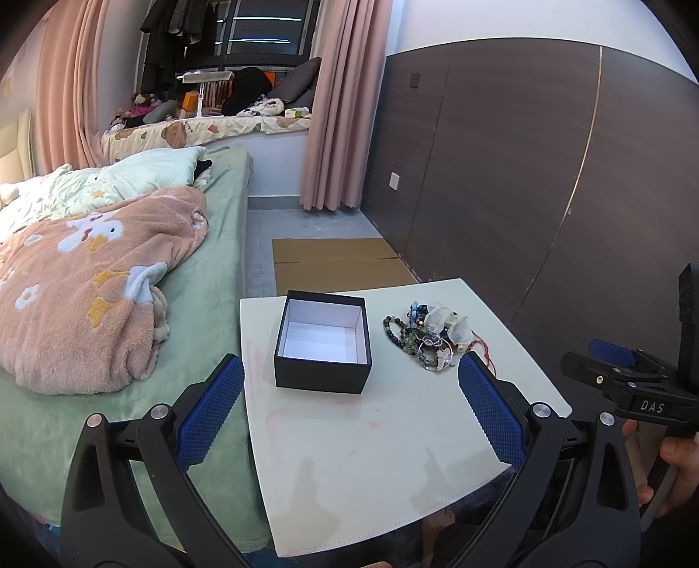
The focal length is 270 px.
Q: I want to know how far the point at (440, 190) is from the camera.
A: 1129 mm
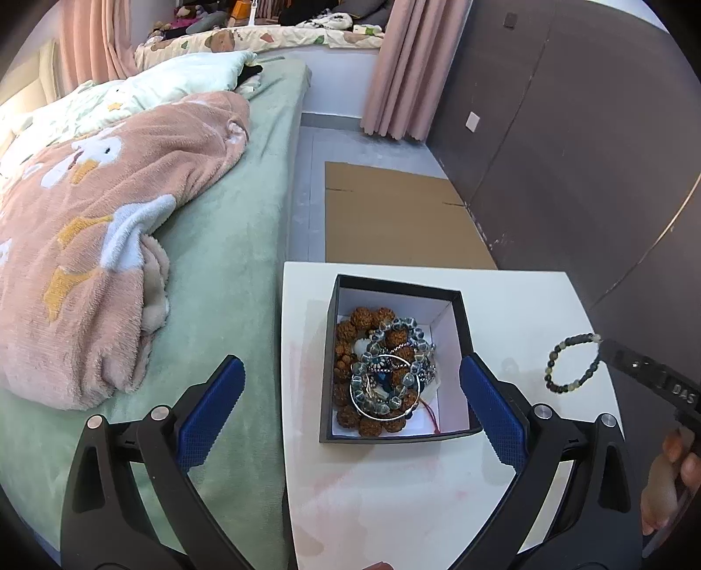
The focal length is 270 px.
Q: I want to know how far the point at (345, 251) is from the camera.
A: 917 mm
